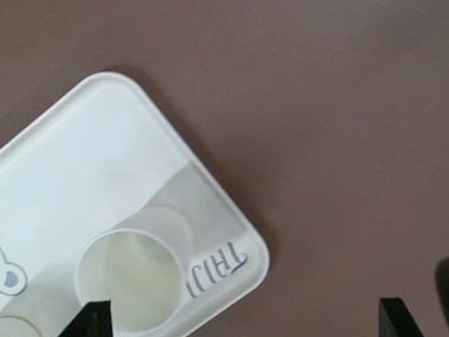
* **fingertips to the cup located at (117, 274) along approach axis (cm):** 17.4
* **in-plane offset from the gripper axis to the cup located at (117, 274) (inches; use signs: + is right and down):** -4.2, 2.4
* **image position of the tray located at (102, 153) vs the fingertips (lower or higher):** higher
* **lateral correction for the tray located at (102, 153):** left
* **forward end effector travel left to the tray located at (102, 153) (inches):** 8.5
